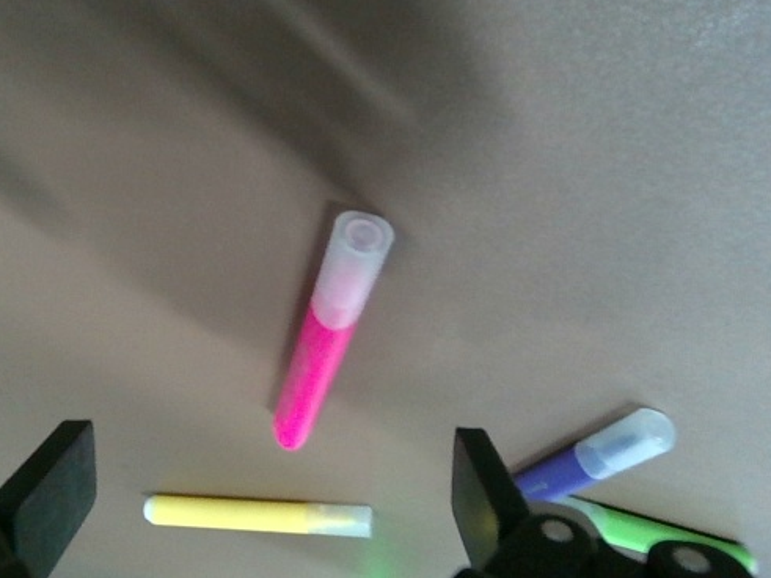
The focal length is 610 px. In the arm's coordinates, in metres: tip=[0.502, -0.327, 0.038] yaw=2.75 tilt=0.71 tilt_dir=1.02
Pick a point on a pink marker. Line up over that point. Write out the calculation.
Pink marker: pixel (361, 237)
Where the gripper would land: (295, 337)
Gap right in the picture ≈ 0.019 m
Gap up in the picture ≈ 0.049 m
Picture right, in the arm's axes = (cos(yaw), sin(yaw)) = (cos(2.75), sin(2.75)) = (-0.924, 0.382)
Picture up, in the arm's axes = (-sin(yaw), cos(yaw)) = (-0.382, -0.924)
Move = gap right × picture right + gap up × picture up = 0.019 × (-0.924, 0.382) + 0.049 × (-0.382, -0.924) = (-0.036, -0.038) m
Goal = tip + move = (0.502, -0.327) + (-0.036, -0.038) = (0.466, -0.365) m
Distance to move = √((-0.036)² + (-0.038)²) = 0.052 m
Lined up before the move (within 0.02 m)? 0.052 ≥ 0.02, so no
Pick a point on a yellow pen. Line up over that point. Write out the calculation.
Yellow pen: pixel (299, 517)
Where the gripper would land: (295, 337)
Gap right in the picture ≈ -0.006 m
Gap up in the picture ≈ -0.180 m
Picture right, in the arm's axes = (cos(yaw), sin(yaw)) = (cos(2.75), sin(2.75)) = (-0.924, 0.382)
Picture up, in the arm's axes = (-sin(yaw), cos(yaw)) = (-0.382, -0.924)
Move = gap right × picture right + gap up × picture up = -0.006 × (-0.924, 0.382) + (-0.180) × (-0.382, -0.924) = (0.074, 0.164) m
Goal = tip + move = (0.502, -0.327) + (0.074, 0.164) = (0.576, -0.163) m
Distance to move = √(0.074² + 0.164²) = 0.180 m
Lined up before the move (within 0.02 m)? 0.180 ≥ 0.02, so no
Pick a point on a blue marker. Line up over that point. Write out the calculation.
Blue marker: pixel (641, 437)
Where the gripper would land: (295, 337)
Gap right in the picture ≈ 0.123 m
Gap up in the picture ≈ -0.046 m
Picture right, in the arm's axes = (cos(yaw), sin(yaw)) = (cos(2.75), sin(2.75)) = (-0.924, 0.382)
Picture up, in the arm's axes = (-sin(yaw), cos(yaw)) = (-0.382, -0.924)
Move = gap right × picture right + gap up × picture up = 0.123 × (-0.924, 0.382) + (-0.046) × (-0.382, -0.924) = (-0.096, 0.089) m
Goal = tip + move = (0.502, -0.327) + (-0.096, 0.089) = (0.406, -0.238) m
Distance to move = √((-0.096)² + 0.089²) = 0.131 m
Lined up before the move (within 0.02 m)? 0.131 ≥ 0.02, so no
